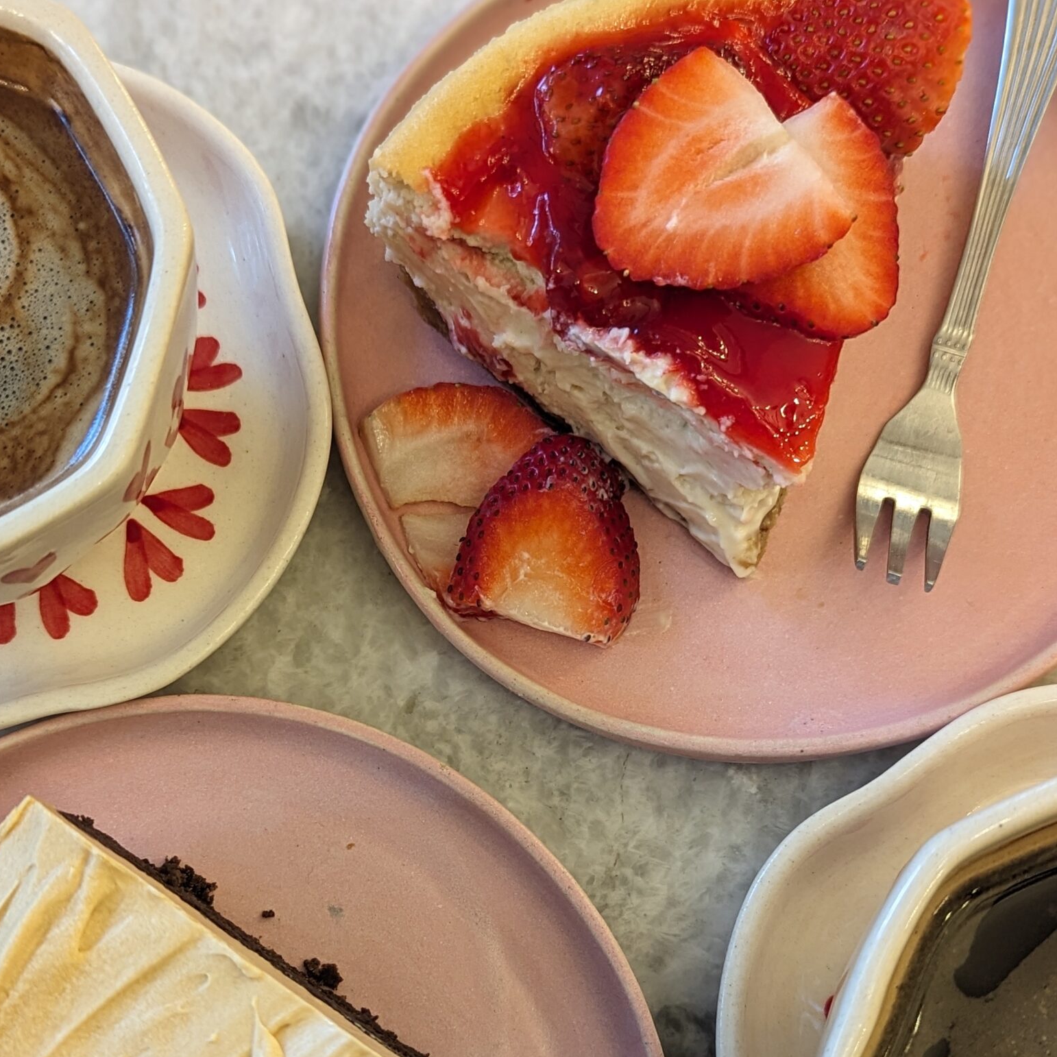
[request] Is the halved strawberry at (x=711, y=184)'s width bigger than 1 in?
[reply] Yes
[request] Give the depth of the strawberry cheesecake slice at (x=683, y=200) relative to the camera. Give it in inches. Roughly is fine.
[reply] That's 11 in.
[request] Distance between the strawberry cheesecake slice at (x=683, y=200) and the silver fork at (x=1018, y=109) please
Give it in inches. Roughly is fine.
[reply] About 4 in apart.
